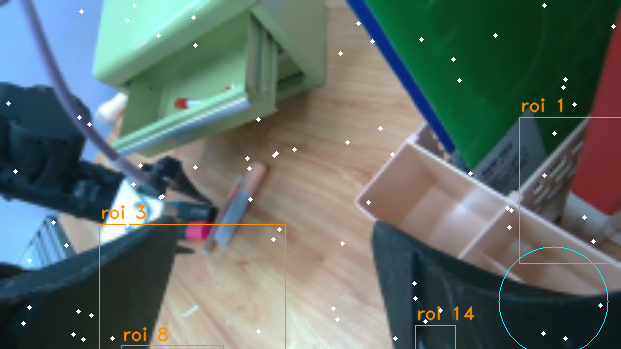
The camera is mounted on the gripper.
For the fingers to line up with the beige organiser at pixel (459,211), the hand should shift 159 millimetres right.
